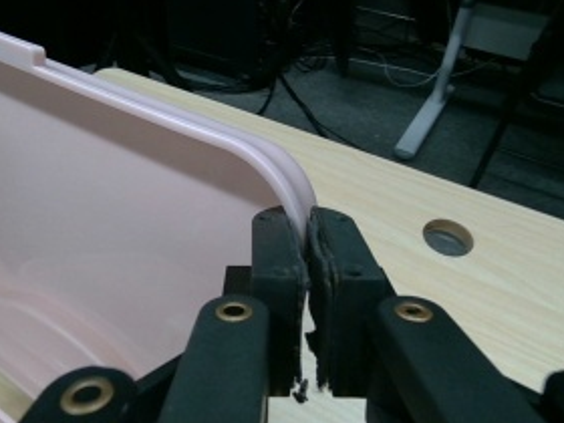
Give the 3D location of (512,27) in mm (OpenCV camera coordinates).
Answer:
(729, -584, 1420)

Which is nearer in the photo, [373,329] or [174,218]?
[373,329]

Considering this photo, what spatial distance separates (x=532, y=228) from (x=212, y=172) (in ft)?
1.39

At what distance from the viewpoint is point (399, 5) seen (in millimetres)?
1999

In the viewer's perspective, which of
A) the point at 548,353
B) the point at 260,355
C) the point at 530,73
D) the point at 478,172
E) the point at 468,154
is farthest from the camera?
the point at 468,154

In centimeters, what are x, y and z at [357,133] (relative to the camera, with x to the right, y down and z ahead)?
(27.0, -27.9, 159.8)

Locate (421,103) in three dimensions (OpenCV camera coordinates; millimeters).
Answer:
(542, -419, 1733)

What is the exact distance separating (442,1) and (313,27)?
21.29 inches

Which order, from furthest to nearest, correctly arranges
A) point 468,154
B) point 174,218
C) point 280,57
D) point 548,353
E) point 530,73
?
point 280,57, point 468,154, point 530,73, point 548,353, point 174,218

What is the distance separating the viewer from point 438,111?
164.6cm

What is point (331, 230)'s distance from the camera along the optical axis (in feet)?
0.31

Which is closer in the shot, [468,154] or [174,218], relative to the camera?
[174,218]

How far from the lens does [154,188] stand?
0.16 metres

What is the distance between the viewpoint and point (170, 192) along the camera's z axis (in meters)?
0.16

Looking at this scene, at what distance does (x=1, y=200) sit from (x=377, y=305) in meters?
0.20

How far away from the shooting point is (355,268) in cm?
8.0

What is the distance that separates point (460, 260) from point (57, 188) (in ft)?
1.21

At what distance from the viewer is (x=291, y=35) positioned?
1843mm

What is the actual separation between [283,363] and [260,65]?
5.681 ft

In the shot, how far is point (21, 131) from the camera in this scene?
181mm

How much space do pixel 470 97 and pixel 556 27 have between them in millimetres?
780

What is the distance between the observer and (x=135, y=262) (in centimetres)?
17.8

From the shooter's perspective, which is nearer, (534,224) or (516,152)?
(534,224)
